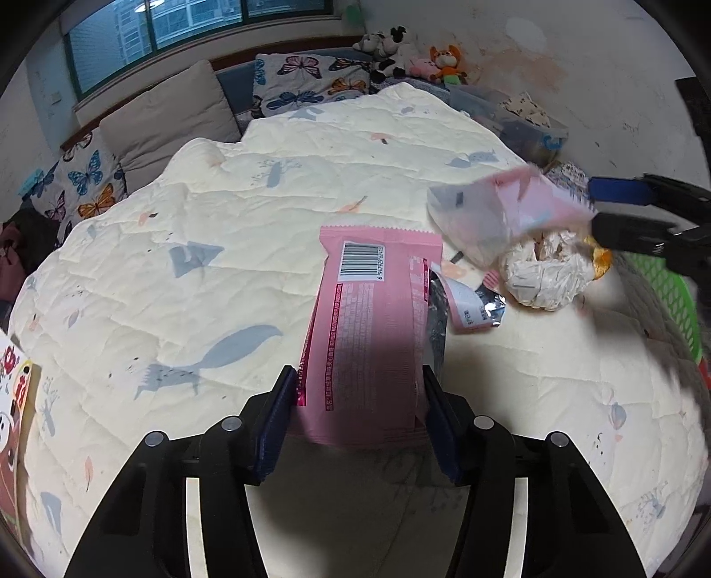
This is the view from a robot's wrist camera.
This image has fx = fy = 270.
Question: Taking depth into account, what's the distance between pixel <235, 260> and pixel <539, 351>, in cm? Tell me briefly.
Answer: Best guess: 21 centimetres.

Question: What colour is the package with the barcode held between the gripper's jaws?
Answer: Pink

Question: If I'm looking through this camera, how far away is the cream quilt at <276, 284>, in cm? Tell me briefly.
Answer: Its depth is about 17 centimetres.

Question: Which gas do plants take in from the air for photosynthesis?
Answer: Carbon dioxide

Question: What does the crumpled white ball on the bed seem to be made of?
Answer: Crumpled paper or tissue

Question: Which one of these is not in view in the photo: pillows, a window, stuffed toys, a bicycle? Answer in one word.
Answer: Bicycle

